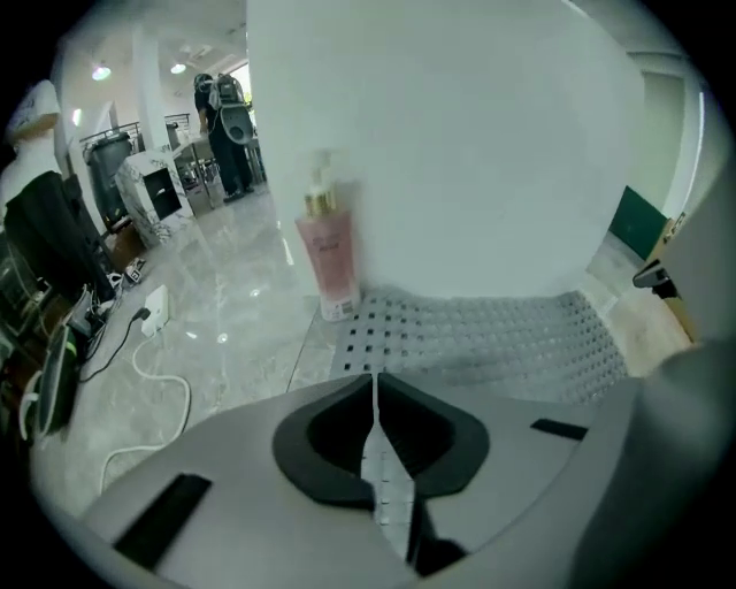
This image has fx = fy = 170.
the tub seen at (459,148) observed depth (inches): 6.3
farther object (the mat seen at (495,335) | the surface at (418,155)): mat seen at (495,335)
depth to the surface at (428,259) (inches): 10.7
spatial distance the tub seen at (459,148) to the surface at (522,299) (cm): 34.5
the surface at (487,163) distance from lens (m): 0.166
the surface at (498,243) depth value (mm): 240
